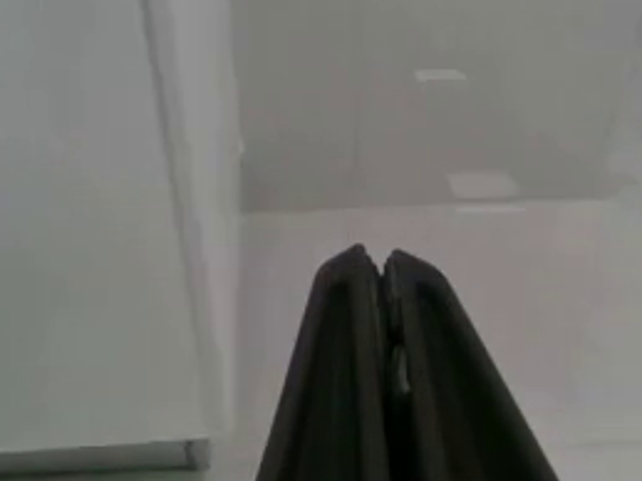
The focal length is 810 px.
**I want to know how far the point at x=375, y=142 is from the camera. (in m)**
around 1.28 m

**Kindly provide the distance between the point at x=147, y=105 and the point at x=360, y=107. (in m)**
around 0.72 m

**Estimate the real-world distance between the point at x=58, y=231 and the point at x=452, y=211. (in m)**
around 0.69 m

**Which one's nearer, the point at x=147, y=105 or the point at x=464, y=140?**
the point at x=147, y=105

**How far off is the point at x=452, y=211 from whoever took this picture, in m?**
around 1.18 m

**Taking the point at x=58, y=231 as the closer one, how much farther is the point at x=494, y=159, in m?**
around 0.71 m

**What's the range from the camera to the point at x=360, y=107, in m?**
around 1.24 m

